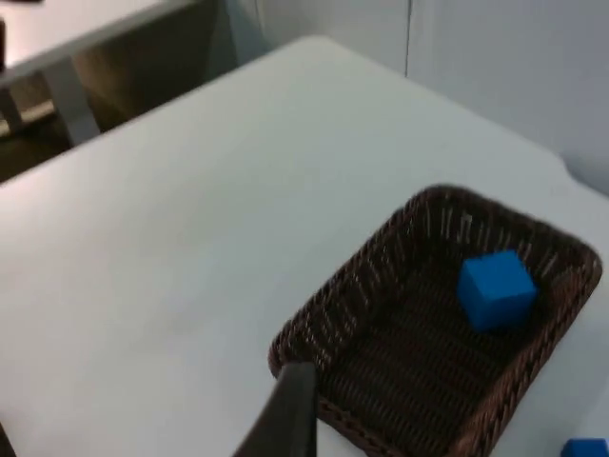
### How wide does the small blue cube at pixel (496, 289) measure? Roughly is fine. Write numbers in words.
Seven centimetres.

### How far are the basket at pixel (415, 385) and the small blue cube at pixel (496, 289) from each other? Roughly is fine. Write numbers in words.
Eleven centimetres.

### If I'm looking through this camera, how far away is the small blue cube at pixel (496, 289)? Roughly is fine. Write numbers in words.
Fifty-three centimetres.

